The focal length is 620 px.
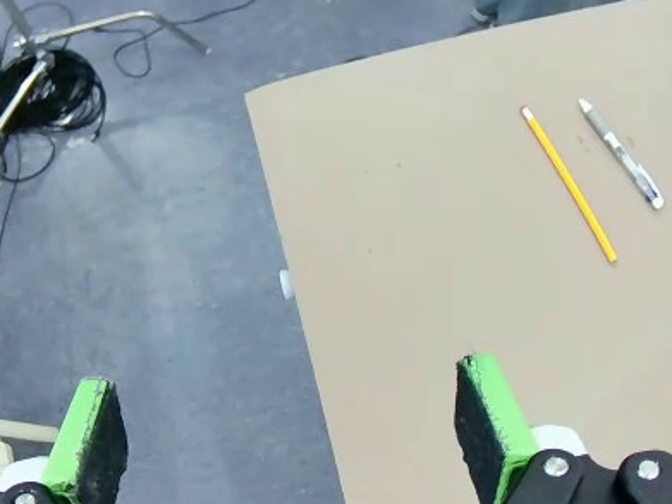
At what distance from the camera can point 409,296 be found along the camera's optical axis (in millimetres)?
548

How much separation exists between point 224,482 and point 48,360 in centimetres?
56.7

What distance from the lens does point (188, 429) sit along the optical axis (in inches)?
54.95

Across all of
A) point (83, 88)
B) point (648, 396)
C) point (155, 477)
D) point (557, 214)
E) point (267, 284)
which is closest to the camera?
point (648, 396)

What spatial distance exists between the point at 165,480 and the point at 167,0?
5.140ft

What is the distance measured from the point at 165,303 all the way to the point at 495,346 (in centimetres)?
115.9

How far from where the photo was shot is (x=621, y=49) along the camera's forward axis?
0.647 m

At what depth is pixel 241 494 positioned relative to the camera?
52.34 inches

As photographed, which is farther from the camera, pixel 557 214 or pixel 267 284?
pixel 267 284

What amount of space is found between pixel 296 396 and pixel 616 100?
1019 mm

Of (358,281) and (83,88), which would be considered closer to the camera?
(358,281)

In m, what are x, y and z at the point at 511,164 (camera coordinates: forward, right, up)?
(0.596, 0.174, 0.084)

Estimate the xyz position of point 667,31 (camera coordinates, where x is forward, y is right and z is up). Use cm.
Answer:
(65.7, 41.4, 25.8)

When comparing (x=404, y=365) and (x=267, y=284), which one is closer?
(x=404, y=365)

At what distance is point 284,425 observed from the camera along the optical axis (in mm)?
1392

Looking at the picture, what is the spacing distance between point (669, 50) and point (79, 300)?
1.456 metres

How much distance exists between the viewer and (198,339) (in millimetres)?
1488

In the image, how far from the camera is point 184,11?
6.446 feet

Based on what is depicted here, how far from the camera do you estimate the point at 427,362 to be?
0.523 m

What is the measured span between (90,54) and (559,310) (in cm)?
187.9

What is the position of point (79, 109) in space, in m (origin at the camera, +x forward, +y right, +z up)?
(1.816, -0.805, 0.449)

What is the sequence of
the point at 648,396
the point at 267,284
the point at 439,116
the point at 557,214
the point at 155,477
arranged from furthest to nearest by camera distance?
the point at 267,284 > the point at 155,477 > the point at 439,116 > the point at 557,214 > the point at 648,396

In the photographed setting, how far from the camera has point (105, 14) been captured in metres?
2.005
